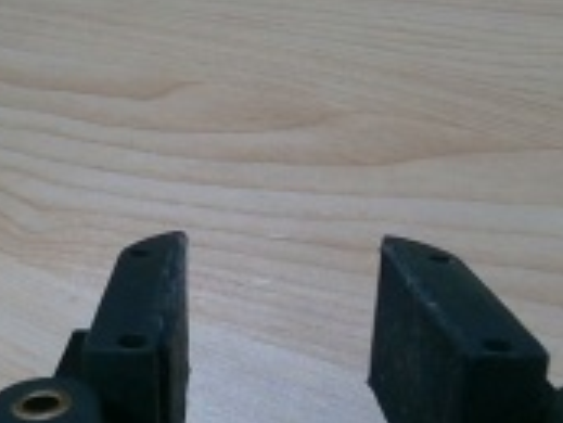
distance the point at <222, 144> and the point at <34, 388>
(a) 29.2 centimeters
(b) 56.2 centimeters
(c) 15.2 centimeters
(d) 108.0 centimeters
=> (c)
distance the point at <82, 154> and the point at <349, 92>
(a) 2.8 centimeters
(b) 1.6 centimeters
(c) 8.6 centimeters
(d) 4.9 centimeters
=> (c)
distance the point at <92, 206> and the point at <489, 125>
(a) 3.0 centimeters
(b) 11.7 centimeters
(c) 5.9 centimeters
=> (b)
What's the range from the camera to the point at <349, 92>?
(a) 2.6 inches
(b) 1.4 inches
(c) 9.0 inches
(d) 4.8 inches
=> (c)
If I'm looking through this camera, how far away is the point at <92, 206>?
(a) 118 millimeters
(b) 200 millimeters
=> (b)
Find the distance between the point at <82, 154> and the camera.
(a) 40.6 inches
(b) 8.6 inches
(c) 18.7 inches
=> (b)
